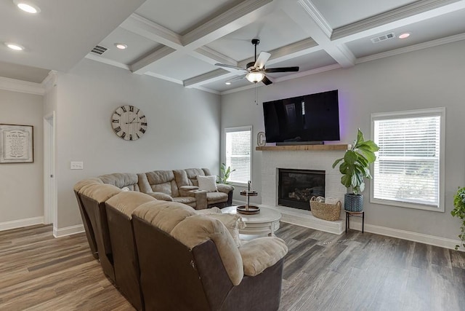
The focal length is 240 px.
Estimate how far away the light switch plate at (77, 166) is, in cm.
422.3
